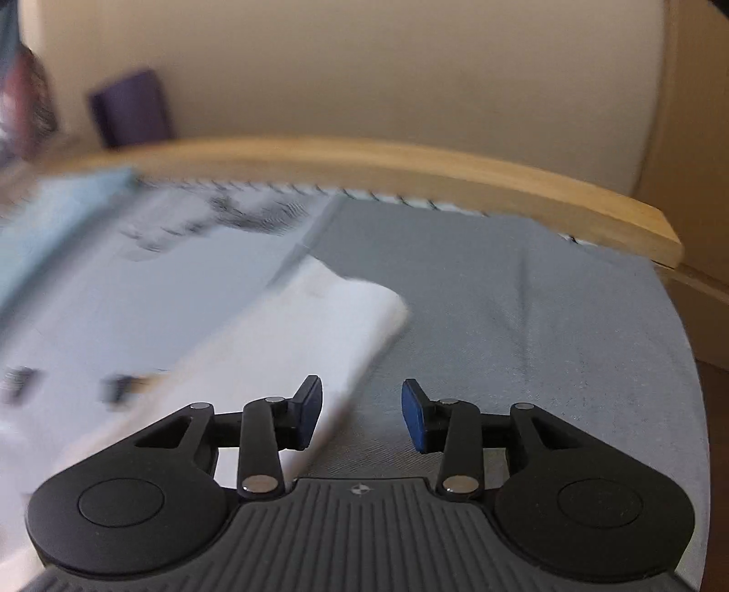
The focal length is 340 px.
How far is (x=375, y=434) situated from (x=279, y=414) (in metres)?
0.10

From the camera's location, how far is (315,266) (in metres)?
0.28

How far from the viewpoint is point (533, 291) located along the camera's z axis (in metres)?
0.25

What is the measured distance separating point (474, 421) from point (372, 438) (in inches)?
4.30

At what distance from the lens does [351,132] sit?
713 mm

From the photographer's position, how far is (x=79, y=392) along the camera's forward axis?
8.09 inches

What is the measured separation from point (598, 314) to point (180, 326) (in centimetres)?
34.3

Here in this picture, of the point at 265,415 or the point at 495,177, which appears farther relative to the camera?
the point at 495,177

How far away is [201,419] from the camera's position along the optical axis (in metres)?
0.08

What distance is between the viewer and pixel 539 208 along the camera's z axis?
0.31 meters

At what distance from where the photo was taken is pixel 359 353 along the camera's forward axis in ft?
0.71

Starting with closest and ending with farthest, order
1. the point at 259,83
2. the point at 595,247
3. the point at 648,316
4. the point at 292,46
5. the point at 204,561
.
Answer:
1. the point at 204,561
2. the point at 648,316
3. the point at 595,247
4. the point at 292,46
5. the point at 259,83

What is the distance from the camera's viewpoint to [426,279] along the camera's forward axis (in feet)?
0.89

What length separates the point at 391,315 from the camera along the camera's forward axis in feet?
0.78

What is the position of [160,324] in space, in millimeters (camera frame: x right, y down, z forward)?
(-171, 16, 255)

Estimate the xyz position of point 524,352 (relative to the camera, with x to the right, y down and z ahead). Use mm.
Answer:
(112, 31, 214)

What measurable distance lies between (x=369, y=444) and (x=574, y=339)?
0.17 m

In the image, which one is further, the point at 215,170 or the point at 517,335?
the point at 215,170

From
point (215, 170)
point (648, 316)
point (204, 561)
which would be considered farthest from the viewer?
point (215, 170)

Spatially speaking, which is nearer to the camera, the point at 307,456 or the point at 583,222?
the point at 307,456

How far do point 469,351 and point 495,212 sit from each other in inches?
7.32

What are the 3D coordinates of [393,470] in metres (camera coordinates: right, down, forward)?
(0.017, 0.087, 0.167)

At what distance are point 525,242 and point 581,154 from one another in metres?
0.46
